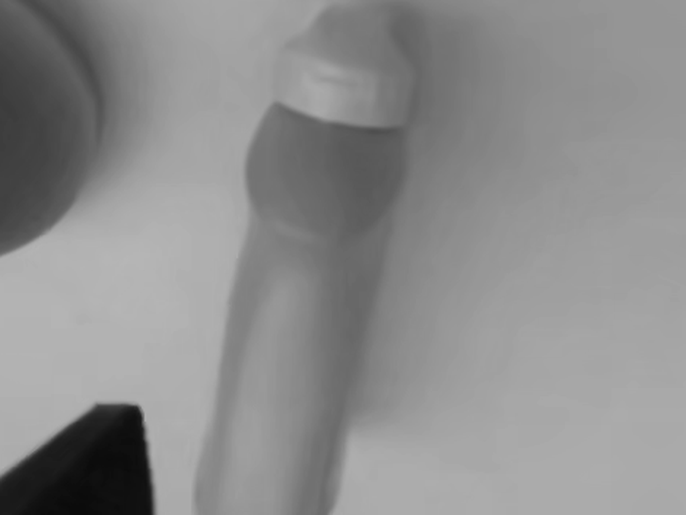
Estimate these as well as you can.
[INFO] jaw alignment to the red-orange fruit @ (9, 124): 81 mm to the left and 27 mm up
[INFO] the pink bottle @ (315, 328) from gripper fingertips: 59 mm
